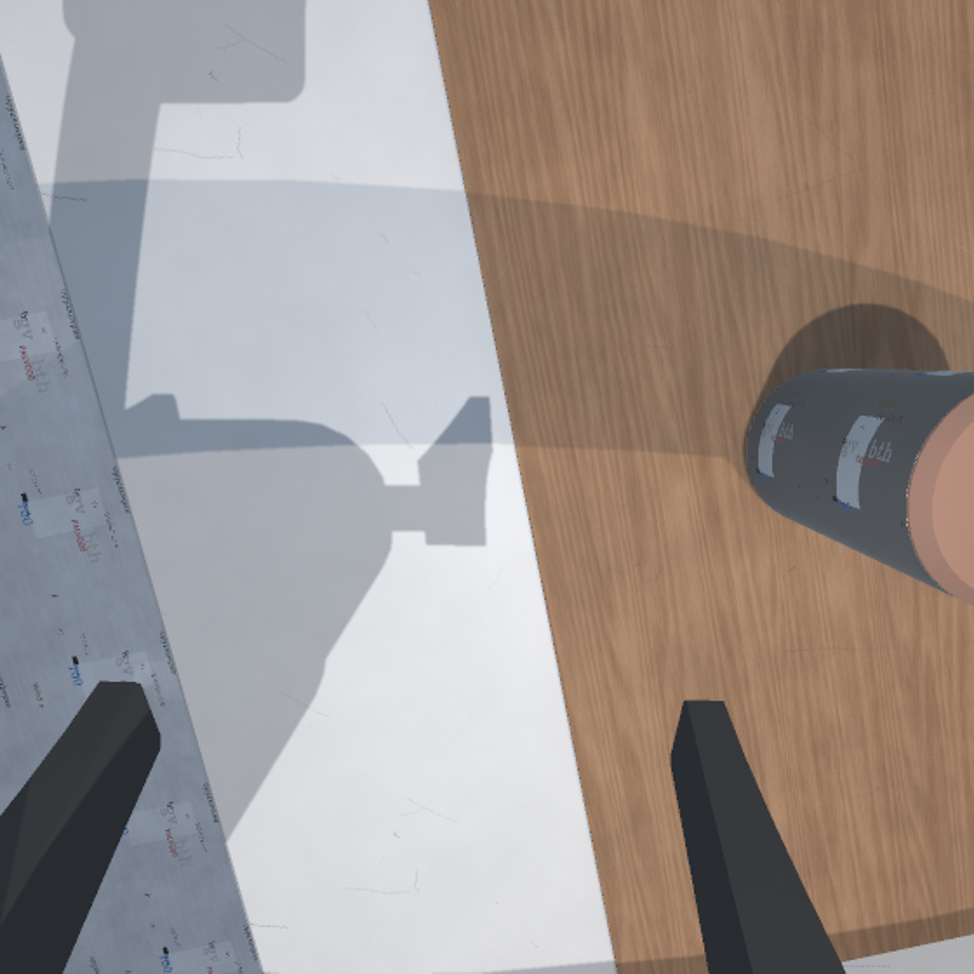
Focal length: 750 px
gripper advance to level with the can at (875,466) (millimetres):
111
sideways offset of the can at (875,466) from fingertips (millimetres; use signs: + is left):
-121
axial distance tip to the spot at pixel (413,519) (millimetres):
178
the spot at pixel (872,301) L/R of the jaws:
right
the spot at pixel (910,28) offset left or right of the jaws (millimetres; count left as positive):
-169
